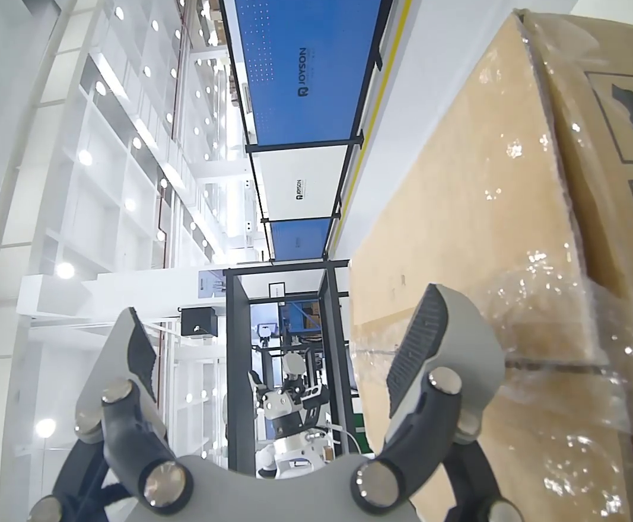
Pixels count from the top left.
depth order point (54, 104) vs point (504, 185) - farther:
Point (54, 104).
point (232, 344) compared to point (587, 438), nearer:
Point (587, 438).
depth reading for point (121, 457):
5.8 centimetres.
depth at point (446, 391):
7.3 centimetres.
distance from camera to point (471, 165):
13.4 centimetres.
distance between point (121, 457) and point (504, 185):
15.0 centimetres.
